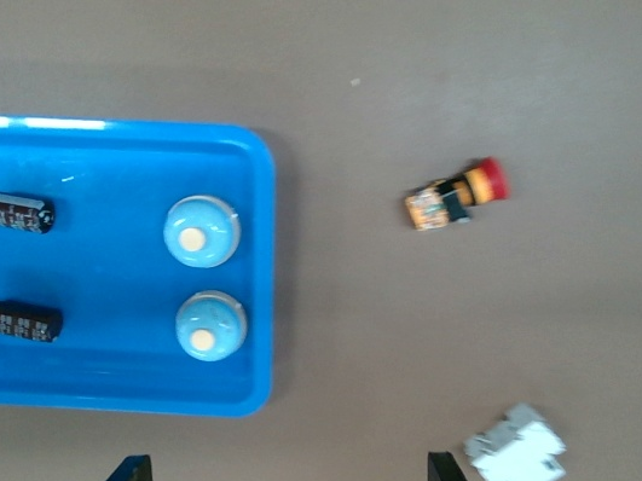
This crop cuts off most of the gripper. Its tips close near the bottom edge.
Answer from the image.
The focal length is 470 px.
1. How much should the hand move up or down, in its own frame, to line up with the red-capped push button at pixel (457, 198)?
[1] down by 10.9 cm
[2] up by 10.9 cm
[2]
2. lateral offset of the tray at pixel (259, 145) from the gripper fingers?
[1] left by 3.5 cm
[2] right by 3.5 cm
[1]
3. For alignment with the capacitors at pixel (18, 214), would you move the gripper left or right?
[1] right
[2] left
[2]
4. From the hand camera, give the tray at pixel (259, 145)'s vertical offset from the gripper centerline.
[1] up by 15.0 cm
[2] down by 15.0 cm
[1]
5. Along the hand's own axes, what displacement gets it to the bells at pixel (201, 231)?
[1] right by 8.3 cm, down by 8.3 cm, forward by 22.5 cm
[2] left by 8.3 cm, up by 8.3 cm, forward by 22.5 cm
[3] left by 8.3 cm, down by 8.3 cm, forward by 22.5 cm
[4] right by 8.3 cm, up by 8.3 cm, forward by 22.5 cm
[2]
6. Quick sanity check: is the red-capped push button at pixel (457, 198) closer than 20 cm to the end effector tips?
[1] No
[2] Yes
[1]
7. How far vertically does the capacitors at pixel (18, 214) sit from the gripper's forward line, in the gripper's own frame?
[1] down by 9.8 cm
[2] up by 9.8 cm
[2]
